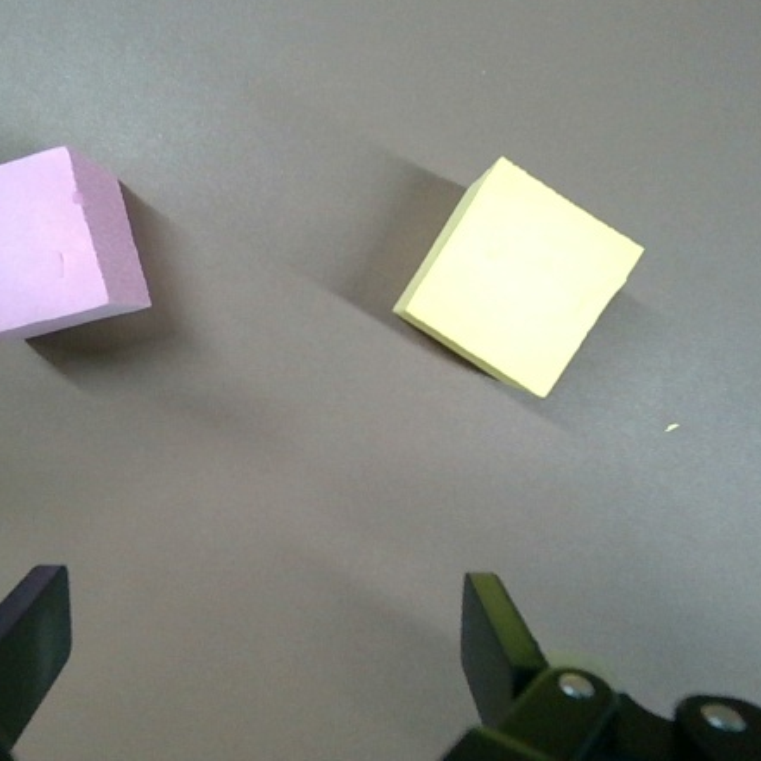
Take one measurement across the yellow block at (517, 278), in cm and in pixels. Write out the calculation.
Real size ≈ 6.4 cm
Endpoints: (467, 358), (568, 201)
Apparent size = √((568 - 467)² + (358 - 201)²) = 187 px
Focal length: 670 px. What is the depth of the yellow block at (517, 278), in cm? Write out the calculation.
Depth = focal length × real size / apparent size = 670 × 6.4 / 187 = 22.9 cm
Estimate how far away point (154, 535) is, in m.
0.31
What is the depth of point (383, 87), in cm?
29.0
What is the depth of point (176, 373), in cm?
30.2
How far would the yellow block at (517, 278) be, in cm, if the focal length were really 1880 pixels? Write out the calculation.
Depth = focal length × real size / apparent size = 1880 × 6.4 / 187 = 64.3 cm
